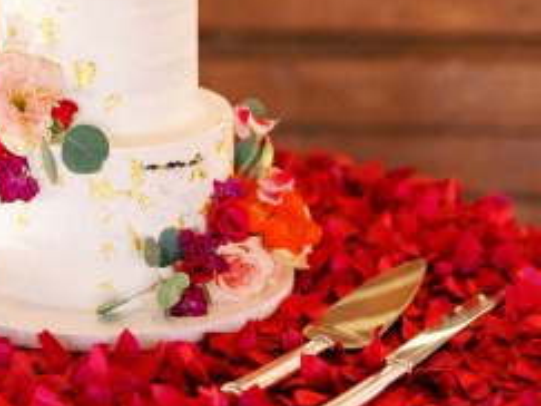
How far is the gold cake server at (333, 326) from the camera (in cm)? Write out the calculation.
Edges: (237, 395), (424, 260)
Actual size ≈ 25.9 cm
Size in pixels = √((424 - 237)² + (395 - 260)²) = 231 px
Focal length ≈ 1670 px
Distance from the camera = focal length × actual size / size in pixels = 1670 × 25.9 / 231 = 187.2 cm
